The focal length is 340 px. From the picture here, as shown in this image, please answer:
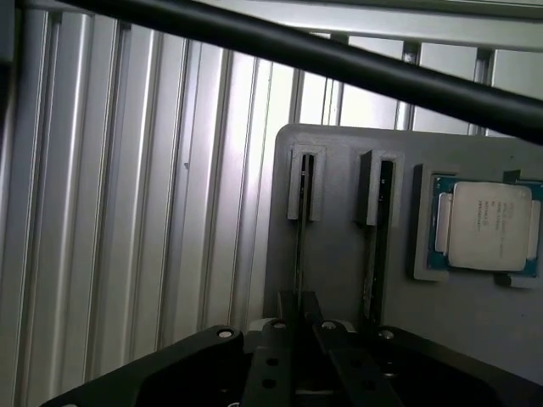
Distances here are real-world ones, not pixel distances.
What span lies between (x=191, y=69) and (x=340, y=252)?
0.429 feet

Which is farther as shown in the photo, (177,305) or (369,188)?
(177,305)

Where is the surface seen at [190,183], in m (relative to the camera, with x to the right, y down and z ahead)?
(-0.045, -0.013, 0.187)

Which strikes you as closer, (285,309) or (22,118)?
(285,309)

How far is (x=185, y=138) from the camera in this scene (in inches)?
7.39

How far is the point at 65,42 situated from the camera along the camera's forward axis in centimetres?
18.8

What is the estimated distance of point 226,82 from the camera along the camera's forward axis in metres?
0.186

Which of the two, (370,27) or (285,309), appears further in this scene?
(370,27)

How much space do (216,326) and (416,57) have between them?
17.3 cm

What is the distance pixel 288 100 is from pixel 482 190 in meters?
0.108

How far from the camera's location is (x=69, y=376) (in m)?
0.191

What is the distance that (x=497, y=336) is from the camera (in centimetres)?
17.3

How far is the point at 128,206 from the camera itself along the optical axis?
188 mm

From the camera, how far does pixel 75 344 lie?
19.1 centimetres

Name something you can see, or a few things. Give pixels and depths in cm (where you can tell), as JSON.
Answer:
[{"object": "grey holder plate", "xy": [339, 178], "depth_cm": 17.5}, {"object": "black cable", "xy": [339, 59]}, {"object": "ram", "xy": [299, 246], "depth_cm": 16.9}, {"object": "processor chip", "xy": [484, 222], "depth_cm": 15.9}]

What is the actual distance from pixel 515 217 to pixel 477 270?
3.3cm

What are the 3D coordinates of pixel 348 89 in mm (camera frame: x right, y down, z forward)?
(42, -65, 182)

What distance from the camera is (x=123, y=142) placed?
0.188 meters
